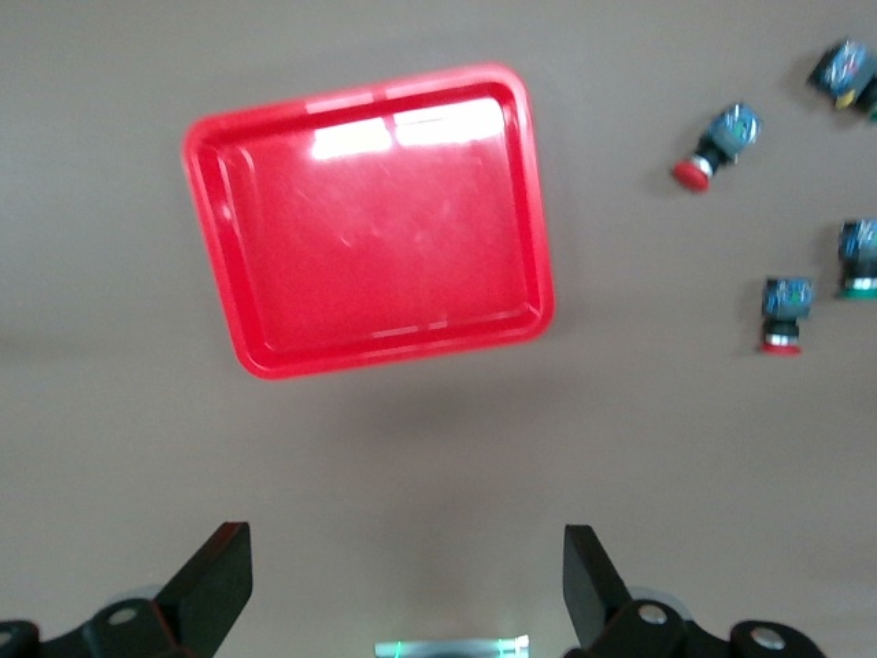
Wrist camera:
Looking at this frame, how far are the fingertips from the red tray at 370,221, in centimetres?
around 42.1 cm

